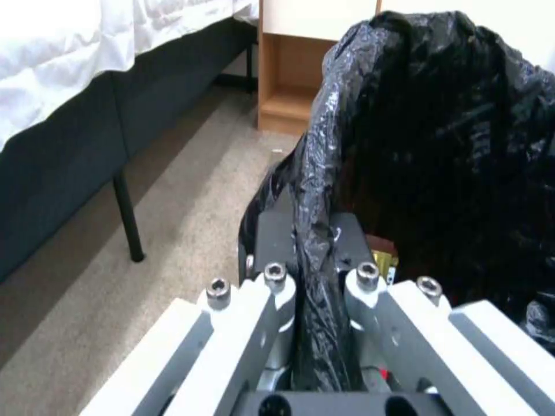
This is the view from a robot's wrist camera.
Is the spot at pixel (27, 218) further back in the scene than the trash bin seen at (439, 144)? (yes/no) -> yes
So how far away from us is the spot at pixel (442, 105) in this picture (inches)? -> 6.6
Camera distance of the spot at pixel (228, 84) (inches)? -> 58.3
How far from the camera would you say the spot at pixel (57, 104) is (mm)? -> 300
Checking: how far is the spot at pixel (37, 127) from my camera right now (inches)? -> 13.5
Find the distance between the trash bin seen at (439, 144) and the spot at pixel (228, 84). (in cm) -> 142.1
